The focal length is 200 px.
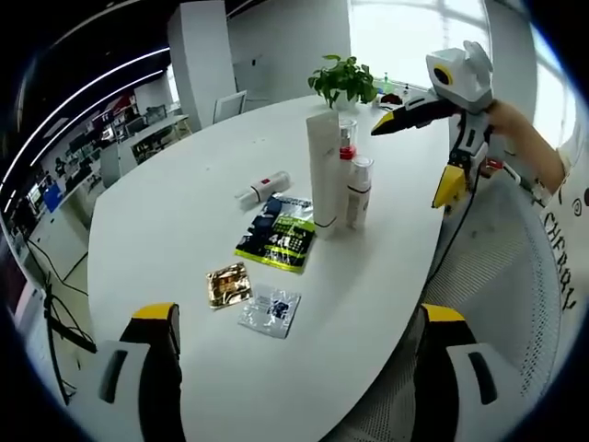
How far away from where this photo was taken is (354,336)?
19.3cm

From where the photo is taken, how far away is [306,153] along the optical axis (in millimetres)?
534

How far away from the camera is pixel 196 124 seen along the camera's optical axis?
230.9 centimetres

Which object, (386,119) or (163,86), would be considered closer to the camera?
(386,119)

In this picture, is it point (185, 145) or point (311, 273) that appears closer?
point (311, 273)

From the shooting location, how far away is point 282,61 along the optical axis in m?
2.210

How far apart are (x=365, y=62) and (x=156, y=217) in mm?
2635

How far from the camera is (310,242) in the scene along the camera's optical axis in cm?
30.2

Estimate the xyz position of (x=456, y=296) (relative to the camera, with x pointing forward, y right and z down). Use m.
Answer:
(0.180, 0.210, 0.102)

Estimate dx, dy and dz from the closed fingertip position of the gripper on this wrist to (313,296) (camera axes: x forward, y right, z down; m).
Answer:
(0.114, 0.021, 0.048)

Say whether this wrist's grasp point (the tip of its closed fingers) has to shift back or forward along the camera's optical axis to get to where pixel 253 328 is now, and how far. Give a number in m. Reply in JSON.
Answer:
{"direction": "forward", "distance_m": 0.085}

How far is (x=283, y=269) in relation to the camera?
27.1cm

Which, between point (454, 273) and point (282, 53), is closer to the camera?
point (454, 273)

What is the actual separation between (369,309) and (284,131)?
686 mm

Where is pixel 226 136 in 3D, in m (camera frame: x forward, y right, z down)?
(0.749, -0.312, -0.361)

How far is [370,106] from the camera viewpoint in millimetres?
1054

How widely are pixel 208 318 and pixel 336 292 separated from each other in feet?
0.579

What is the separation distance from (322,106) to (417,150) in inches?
28.80

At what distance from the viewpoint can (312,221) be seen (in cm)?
33.0

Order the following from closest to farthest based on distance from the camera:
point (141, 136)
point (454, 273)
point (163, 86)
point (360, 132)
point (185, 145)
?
point (454, 273), point (360, 132), point (185, 145), point (141, 136), point (163, 86)

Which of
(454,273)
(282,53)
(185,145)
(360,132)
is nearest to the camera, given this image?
(454,273)

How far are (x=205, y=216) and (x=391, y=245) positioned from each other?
0.353 meters

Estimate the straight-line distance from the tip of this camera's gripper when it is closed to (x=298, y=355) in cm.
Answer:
11.9

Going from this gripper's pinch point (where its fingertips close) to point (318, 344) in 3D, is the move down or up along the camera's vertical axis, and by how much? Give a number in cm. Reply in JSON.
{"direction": "down", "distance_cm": 9.3}

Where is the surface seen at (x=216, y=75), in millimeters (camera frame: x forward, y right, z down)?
(2070, -1196, -2098)

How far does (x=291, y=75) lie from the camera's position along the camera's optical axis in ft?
7.630

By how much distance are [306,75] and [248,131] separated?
7.371 ft
